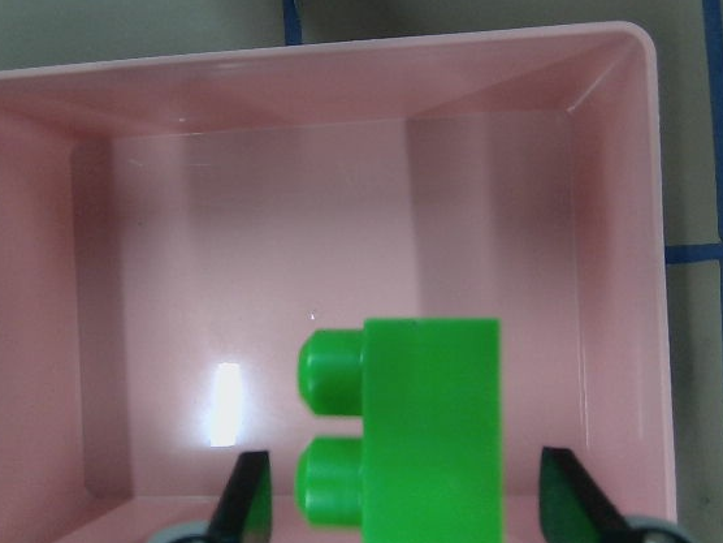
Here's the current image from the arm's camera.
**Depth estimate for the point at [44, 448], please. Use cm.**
34.2 cm

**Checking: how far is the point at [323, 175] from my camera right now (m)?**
0.358 m

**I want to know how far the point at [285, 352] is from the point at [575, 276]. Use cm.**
17.4 cm

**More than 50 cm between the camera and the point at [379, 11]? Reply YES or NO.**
NO

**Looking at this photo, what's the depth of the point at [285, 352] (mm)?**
363 mm

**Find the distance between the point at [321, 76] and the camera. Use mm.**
283 mm

